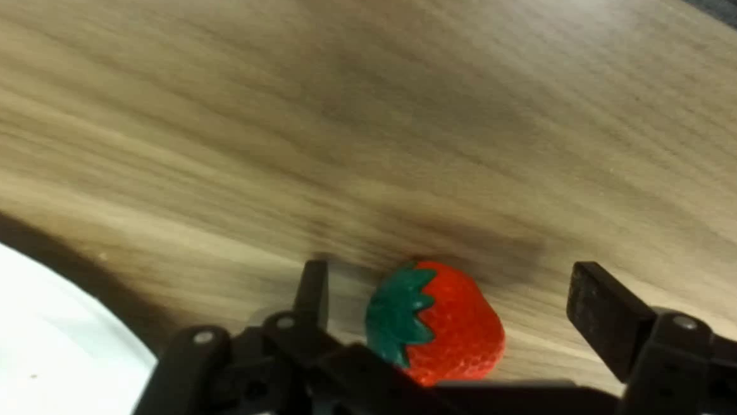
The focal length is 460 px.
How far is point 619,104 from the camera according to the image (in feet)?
0.497

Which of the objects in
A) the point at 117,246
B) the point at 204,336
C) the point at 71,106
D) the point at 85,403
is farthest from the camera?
the point at 85,403

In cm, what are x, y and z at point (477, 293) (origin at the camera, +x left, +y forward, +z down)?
(-3.6, 15.4, 2.9)

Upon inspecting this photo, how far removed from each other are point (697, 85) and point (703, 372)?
0.101 metres

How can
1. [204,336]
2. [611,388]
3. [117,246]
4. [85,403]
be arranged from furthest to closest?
[611,388] > [85,403] > [117,246] > [204,336]

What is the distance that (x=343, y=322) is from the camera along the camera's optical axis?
0.183 meters

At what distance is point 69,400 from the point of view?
0.186m

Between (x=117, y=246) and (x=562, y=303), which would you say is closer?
(x=117, y=246)

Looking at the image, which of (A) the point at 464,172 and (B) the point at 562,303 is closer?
(A) the point at 464,172

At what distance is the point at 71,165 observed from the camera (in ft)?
0.465

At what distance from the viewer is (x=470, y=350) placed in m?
0.140

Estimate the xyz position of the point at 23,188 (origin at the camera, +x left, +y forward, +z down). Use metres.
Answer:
(0.108, 0.144, -0.006)

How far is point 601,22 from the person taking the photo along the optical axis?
0.455 ft

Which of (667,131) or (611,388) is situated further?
(611,388)

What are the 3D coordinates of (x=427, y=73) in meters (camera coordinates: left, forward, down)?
(-0.018, 0.140, -0.040)

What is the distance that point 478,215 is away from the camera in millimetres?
165

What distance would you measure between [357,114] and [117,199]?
82mm

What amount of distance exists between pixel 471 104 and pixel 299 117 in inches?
2.12

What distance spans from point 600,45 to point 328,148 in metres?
0.089

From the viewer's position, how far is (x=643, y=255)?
18.2 cm

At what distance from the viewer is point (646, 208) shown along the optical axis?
171mm

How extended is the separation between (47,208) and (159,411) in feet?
0.320

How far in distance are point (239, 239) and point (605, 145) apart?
0.128m
